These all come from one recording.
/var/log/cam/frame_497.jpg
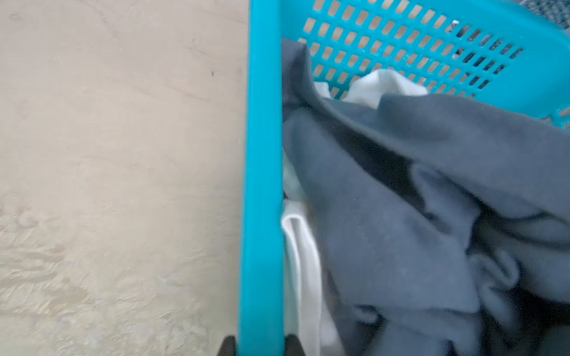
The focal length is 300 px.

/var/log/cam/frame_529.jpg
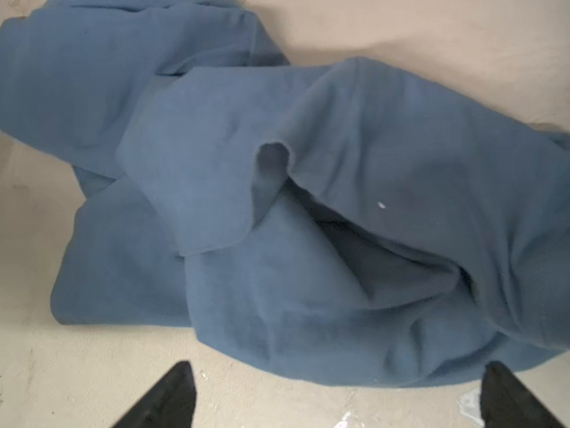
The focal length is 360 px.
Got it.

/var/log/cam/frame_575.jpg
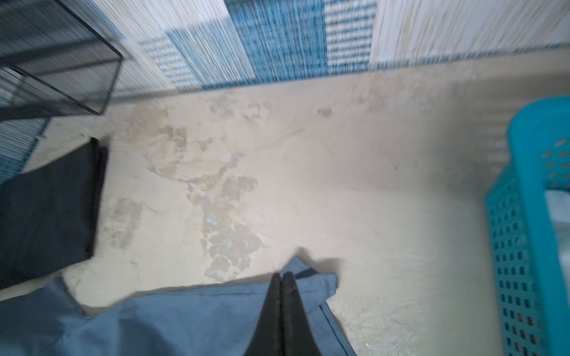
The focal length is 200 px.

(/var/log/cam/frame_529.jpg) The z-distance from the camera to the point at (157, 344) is 10.1 inches.
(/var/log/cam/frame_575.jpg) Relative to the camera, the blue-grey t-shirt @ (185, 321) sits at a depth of 10.5 inches.
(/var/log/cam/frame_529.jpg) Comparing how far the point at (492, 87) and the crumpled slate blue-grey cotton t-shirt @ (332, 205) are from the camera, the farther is the point at (492, 87).
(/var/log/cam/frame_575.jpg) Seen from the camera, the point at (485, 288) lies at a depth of 7.9 inches.
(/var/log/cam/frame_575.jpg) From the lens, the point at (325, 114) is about 12.7 inches away.
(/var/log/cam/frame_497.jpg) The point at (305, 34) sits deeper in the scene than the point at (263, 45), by 3.4 inches.
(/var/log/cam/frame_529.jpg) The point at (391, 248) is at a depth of 6.4 inches.
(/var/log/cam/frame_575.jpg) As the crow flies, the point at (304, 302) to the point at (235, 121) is 11.4 inches.
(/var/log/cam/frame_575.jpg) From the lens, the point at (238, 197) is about 12.3 inches away.
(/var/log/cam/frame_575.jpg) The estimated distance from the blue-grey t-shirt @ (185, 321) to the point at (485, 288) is 13.8 inches.
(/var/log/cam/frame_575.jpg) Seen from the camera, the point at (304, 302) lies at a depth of 9.4 inches.
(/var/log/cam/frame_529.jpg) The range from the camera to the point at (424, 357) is 6.6 inches.
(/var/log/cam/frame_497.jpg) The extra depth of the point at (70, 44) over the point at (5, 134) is 1.6 inches.
